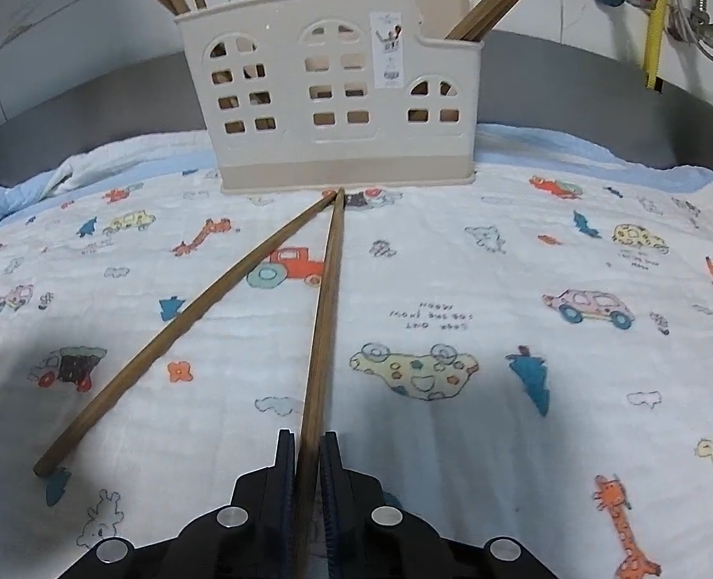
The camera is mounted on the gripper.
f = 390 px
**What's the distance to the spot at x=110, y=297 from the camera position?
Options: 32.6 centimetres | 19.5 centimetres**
19.5 centimetres

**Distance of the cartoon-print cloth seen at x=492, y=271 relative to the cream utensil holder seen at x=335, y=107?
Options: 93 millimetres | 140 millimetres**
140 millimetres

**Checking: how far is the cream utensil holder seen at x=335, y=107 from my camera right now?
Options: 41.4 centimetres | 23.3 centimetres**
23.3 centimetres

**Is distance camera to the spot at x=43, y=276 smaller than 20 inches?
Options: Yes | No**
Yes

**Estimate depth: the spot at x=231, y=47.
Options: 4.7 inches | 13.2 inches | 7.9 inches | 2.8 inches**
7.9 inches

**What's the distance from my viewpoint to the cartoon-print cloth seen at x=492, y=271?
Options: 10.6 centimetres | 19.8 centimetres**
19.8 centimetres

